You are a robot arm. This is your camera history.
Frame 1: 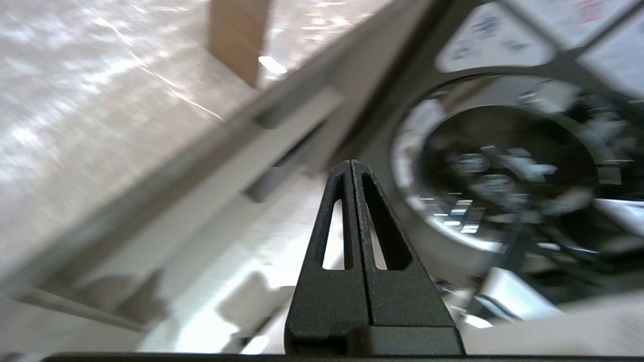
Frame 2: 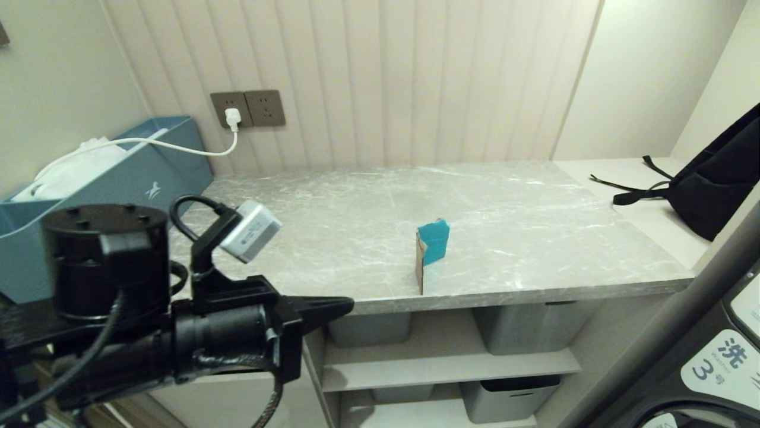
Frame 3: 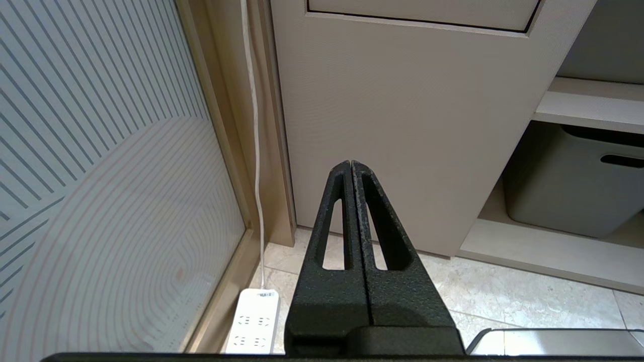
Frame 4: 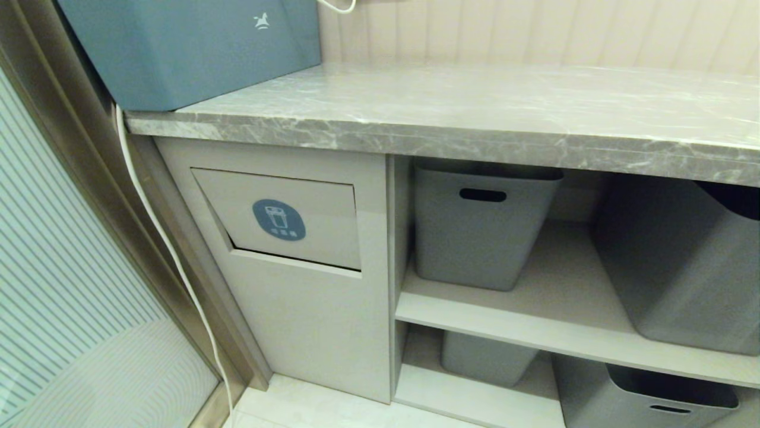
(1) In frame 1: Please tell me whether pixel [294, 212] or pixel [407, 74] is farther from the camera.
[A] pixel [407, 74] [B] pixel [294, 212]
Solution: [B] pixel [294, 212]
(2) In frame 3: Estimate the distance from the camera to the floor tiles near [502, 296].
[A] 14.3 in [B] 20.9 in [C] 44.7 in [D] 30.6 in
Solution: [D] 30.6 in
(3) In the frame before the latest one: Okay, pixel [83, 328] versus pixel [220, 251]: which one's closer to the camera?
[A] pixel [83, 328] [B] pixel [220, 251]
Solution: [A] pixel [83, 328]
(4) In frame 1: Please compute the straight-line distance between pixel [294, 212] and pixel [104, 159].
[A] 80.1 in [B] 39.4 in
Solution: [B] 39.4 in
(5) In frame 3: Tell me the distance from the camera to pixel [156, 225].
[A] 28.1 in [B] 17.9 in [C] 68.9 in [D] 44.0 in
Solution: [B] 17.9 in
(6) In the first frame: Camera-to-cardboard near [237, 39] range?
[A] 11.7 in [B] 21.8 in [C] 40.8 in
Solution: [A] 11.7 in
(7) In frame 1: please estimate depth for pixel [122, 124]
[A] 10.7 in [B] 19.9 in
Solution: [A] 10.7 in
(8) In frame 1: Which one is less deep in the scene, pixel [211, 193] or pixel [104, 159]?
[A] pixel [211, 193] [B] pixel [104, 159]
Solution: [B] pixel [104, 159]
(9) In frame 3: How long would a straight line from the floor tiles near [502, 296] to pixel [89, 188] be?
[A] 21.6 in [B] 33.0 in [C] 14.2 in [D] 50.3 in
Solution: [B] 33.0 in
